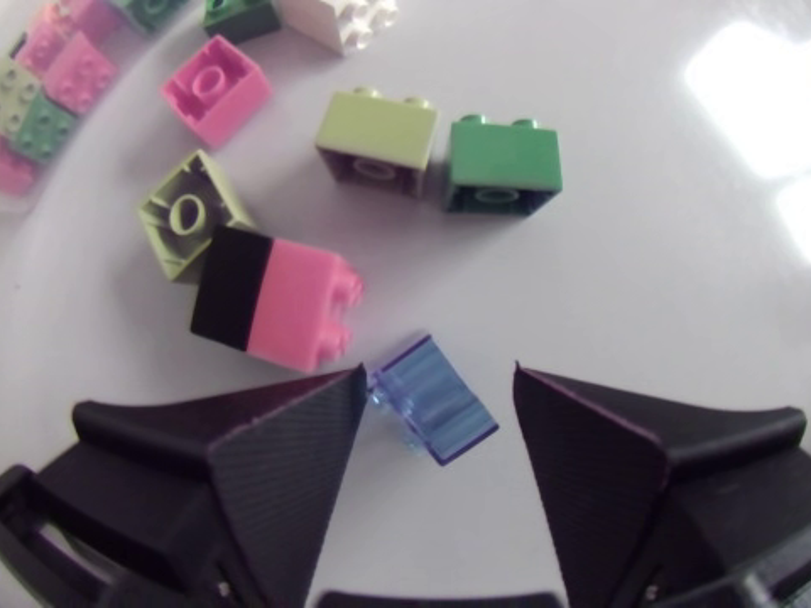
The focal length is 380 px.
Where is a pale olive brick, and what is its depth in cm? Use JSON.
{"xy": [190, 211], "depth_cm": 10.7}
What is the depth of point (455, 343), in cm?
12.6
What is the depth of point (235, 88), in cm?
10.7
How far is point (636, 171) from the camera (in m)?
0.136
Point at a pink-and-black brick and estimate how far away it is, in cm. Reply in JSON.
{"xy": [272, 299], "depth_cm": 9.3}
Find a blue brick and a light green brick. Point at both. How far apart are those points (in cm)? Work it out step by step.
Blue brick: at (431, 399), depth ≈ 9.4 cm
Light green brick: at (377, 139), depth ≈ 9.8 cm
Gap in the image plane ≈ 7.0 cm
Depth gap = 9.8 − 9.4 = 0.4 cm
Straight-line distance = √(gap in the image plane² + depth gap²) = √(7.0² + 0.4²) = 7.0 cm
